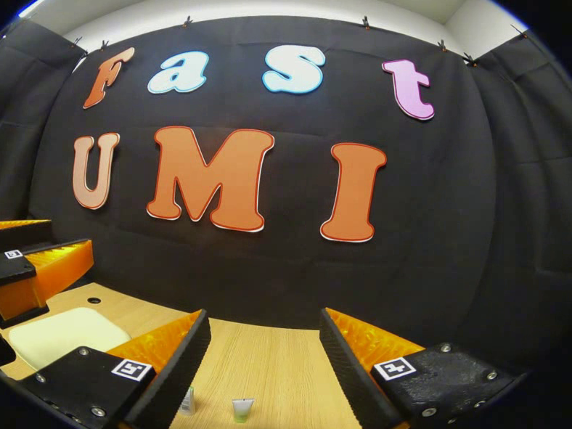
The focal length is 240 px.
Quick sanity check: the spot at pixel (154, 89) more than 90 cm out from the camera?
no
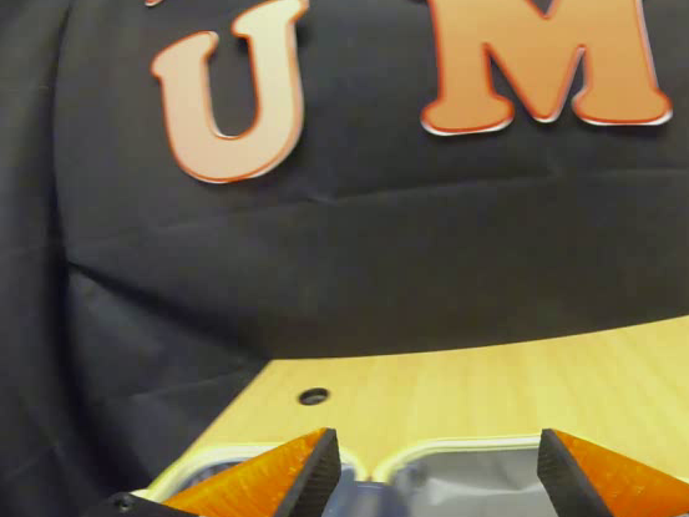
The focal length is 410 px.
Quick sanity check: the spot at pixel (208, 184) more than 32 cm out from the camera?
yes
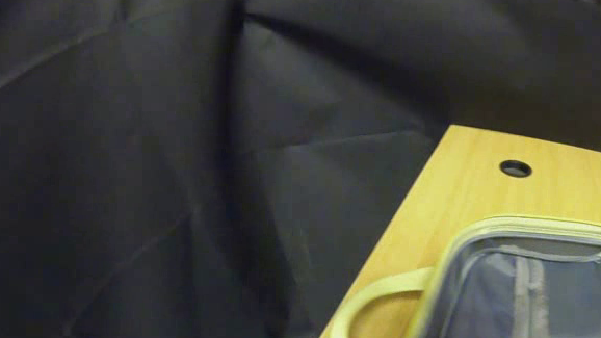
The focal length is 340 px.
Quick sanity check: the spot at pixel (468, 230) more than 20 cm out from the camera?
yes
